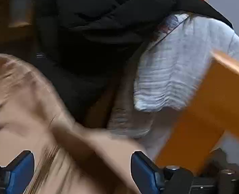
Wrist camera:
farther from camera: the white cloth located at <181, 65> than the spot at pixel <114, 97>? Write 1 for yes and 0 for no. -> 0
From the white cloth located at <181, 65>, how far is the spot at pixel <227, 61> (cm)? Digits only. -> 41.7
Which lies at a shorter distance from the camera: the spot at pixel <20, 16> or the spot at pixel <154, 84>? -> spot at pixel <154, 84>
Work out how far the spot at pixel <108, 99> is from the camera's viewpoint. Use cm. Digits only. -> 71.3
The spot at pixel <108, 116>: less than 31 centimeters from camera? Write 1 for yes and 0 for no. -> 0
